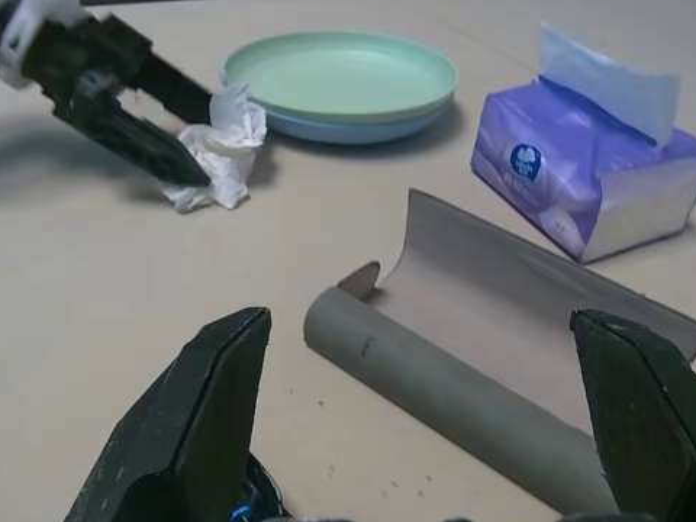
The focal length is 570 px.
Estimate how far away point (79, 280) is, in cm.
28.1
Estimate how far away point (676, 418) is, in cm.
8.2
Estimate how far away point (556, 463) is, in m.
0.210
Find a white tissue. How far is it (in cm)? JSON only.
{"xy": [643, 100], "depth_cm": 31.3}
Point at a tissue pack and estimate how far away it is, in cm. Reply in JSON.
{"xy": [606, 190], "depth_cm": 31.4}
